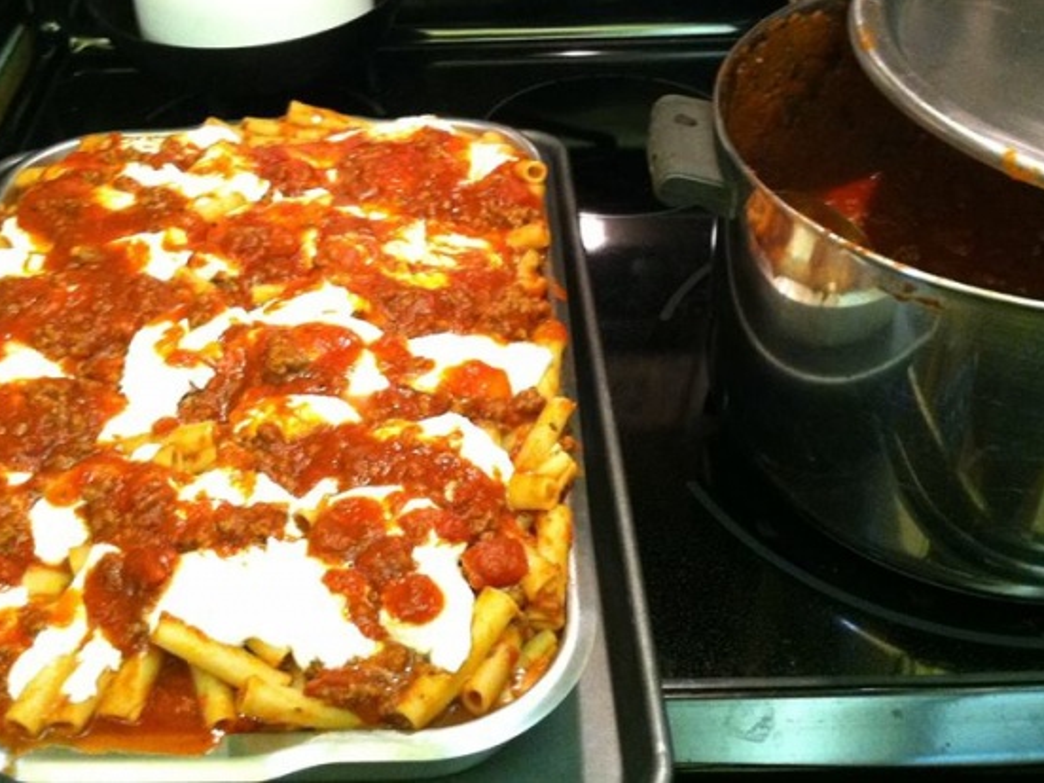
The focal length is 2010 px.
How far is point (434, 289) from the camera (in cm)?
85.1
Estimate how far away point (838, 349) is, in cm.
74.7
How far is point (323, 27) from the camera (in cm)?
94.4
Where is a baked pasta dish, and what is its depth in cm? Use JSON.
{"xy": [224, 446], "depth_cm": 77.9}
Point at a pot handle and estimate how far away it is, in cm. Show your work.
Pixel: (688, 156)
Edges: (664, 95), (719, 215)
Span in pixels = √((719 − 664)² + (215 − 95)²) = 132 px
True span ≈ 5.2 cm
Depth = focal length × true span ÷ span in pixels = 2010 × 5.2 ÷ 132 = 79.2 cm
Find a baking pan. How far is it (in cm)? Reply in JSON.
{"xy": [525, 734], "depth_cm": 73.8}
